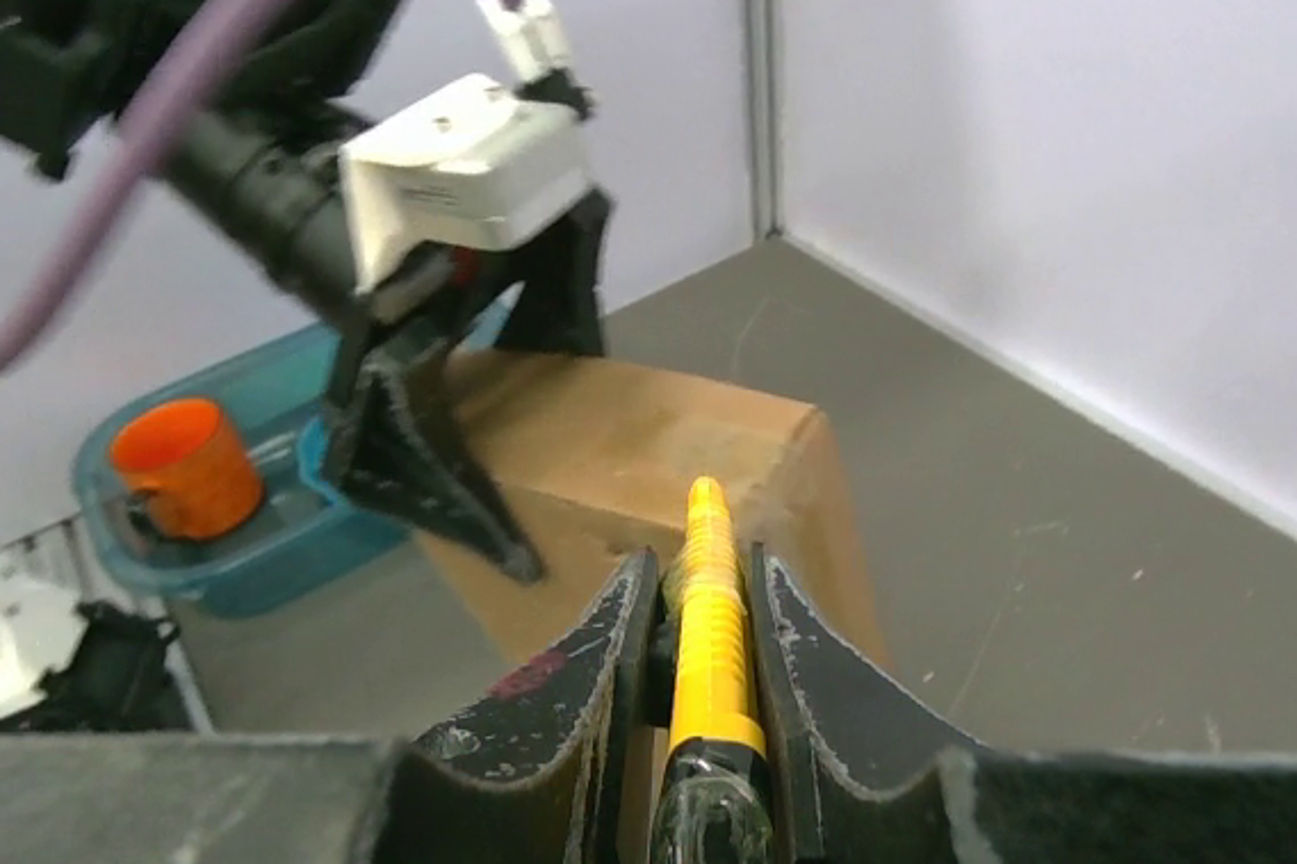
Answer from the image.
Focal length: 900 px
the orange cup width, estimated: 0.09 m
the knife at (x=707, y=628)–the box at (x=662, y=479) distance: 0.17 m
